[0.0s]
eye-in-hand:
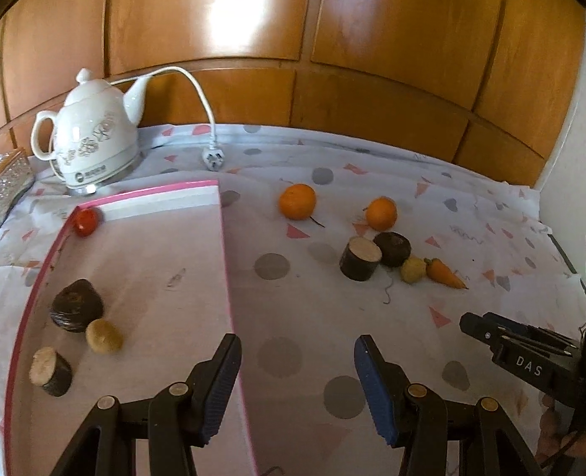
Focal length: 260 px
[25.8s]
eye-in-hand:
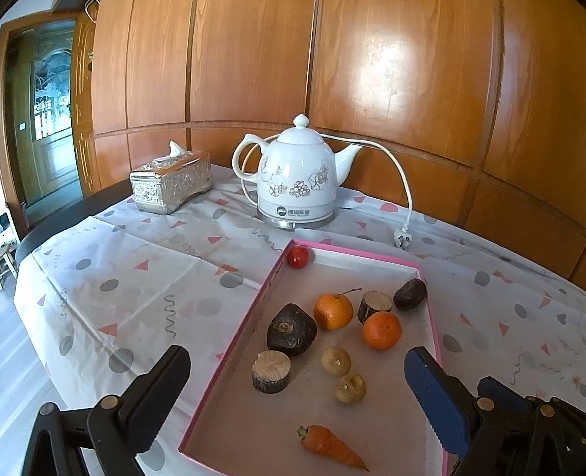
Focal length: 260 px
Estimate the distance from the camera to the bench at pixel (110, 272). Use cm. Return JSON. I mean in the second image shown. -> {"estimate_cm": 31.6}
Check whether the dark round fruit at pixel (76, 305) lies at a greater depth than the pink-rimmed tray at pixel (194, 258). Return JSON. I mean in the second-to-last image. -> {"estimate": false}
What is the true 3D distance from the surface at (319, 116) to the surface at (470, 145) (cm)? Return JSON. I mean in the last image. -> {"estimate_cm": 32.5}
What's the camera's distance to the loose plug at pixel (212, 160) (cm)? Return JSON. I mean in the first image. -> {"estimate_cm": 35.5}
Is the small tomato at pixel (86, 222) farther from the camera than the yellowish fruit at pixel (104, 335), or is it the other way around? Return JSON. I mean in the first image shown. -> {"estimate": "small tomato"}
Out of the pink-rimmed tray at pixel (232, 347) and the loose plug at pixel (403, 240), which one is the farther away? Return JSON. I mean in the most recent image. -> {"estimate": "loose plug"}
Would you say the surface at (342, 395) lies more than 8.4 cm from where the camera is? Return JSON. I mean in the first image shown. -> {"estimate": true}
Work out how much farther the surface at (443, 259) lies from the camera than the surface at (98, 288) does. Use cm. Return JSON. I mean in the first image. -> {"estimate_cm": 9.6}
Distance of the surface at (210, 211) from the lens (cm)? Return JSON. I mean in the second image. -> {"estimate_cm": 49.7}
